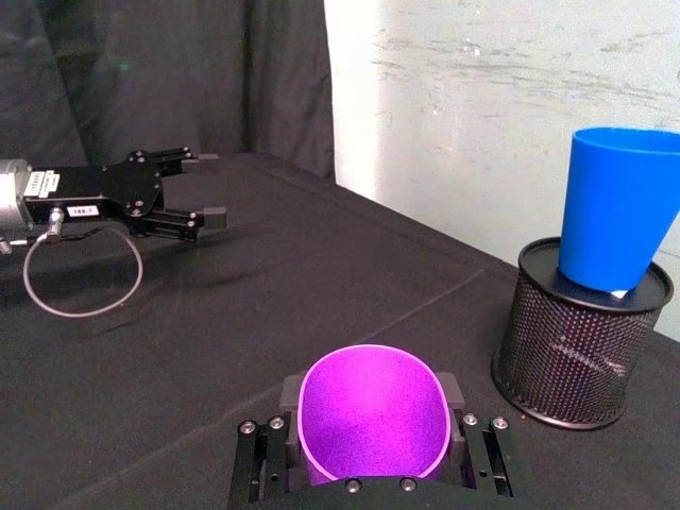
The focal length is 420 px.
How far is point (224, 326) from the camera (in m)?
0.367
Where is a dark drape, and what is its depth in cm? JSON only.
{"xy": [104, 79], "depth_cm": 68.2}
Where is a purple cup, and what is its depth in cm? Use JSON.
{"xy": [374, 419], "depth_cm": 16.9}
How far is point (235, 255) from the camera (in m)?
0.479
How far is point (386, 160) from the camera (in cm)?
100.4
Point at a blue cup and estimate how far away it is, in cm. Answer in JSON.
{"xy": [622, 206], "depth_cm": 20.8}
